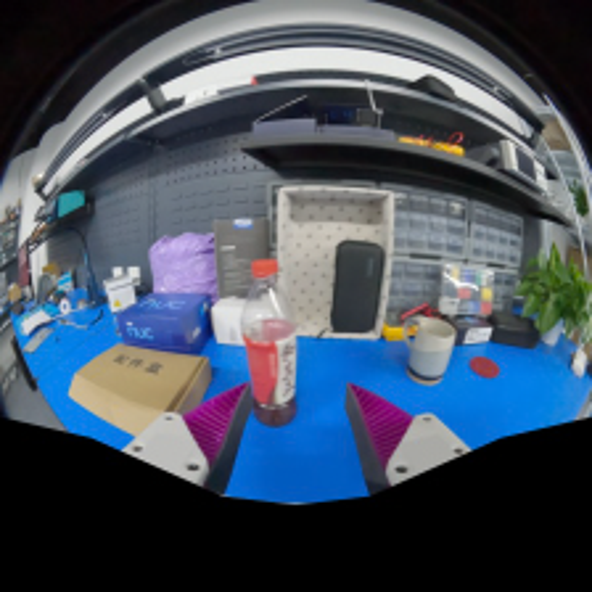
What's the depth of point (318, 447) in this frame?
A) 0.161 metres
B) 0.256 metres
B

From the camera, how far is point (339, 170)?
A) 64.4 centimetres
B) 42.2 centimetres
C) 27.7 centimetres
A

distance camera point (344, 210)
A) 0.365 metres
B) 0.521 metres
B

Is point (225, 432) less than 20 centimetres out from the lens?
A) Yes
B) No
A

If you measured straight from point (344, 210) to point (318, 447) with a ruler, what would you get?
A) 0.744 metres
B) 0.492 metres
B

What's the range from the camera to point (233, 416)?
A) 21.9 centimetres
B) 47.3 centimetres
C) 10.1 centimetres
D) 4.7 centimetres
C

